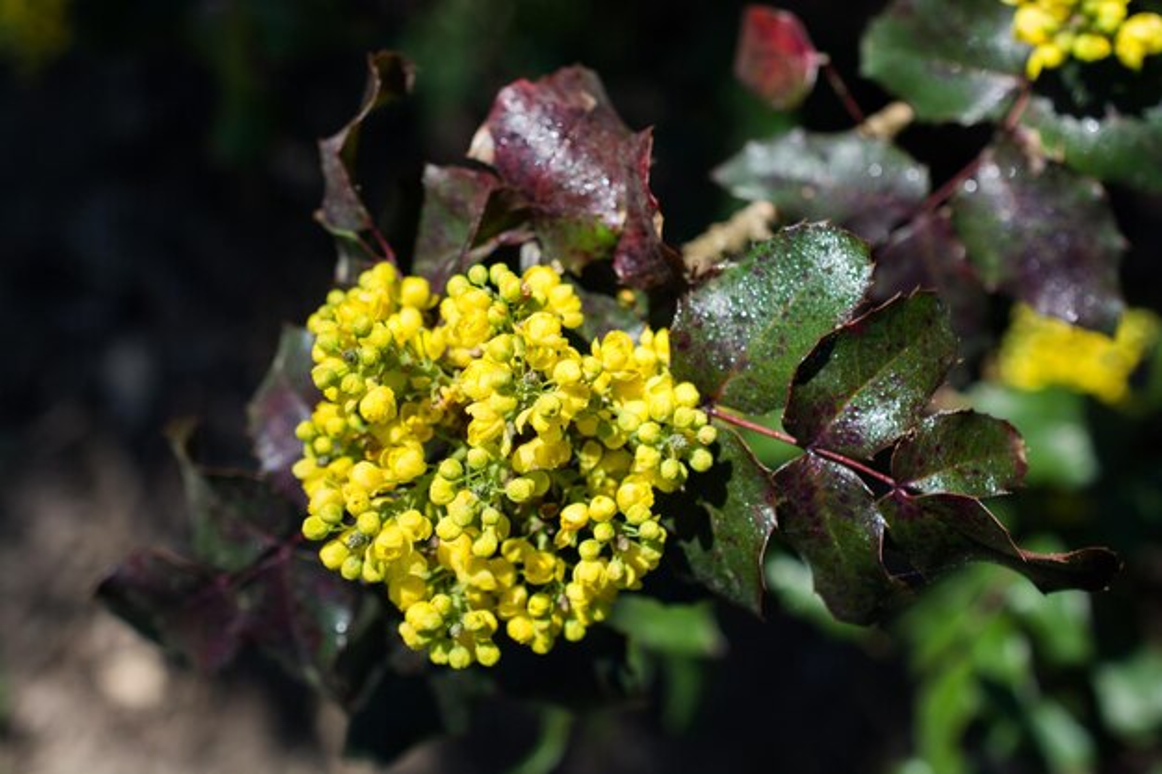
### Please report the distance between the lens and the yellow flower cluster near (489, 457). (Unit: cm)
32.6 cm

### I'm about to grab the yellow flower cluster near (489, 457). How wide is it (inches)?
3.0 in

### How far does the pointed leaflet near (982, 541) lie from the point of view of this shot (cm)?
32.3 cm

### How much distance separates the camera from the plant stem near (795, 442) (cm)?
34.6 cm

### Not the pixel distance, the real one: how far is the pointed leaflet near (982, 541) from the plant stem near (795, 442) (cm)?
4.1 cm

